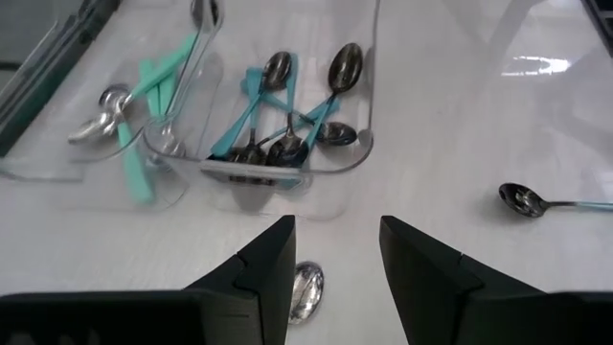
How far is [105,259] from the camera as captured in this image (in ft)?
0.923

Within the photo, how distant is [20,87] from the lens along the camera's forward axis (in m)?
0.376

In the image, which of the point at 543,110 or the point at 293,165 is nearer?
the point at 293,165

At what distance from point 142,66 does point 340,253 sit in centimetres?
35.4

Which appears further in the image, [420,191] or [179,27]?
[179,27]

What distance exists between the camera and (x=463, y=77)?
386 mm

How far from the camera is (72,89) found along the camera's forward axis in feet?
1.330

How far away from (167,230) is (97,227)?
71mm

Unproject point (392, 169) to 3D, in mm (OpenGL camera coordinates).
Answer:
(85, 6, -319)

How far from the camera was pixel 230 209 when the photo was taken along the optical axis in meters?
0.303

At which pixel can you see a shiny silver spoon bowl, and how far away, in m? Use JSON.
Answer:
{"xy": [305, 289], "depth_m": 0.257}

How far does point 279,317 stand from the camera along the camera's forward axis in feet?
0.254

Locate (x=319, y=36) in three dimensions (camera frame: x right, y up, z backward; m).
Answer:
(0.014, 0.197, -0.441)

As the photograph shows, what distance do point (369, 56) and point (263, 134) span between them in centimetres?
18.6

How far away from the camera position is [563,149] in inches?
12.68

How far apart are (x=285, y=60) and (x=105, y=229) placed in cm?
27.0

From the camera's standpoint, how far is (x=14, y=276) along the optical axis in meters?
0.277

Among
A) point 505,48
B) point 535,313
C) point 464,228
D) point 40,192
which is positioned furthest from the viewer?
point 505,48
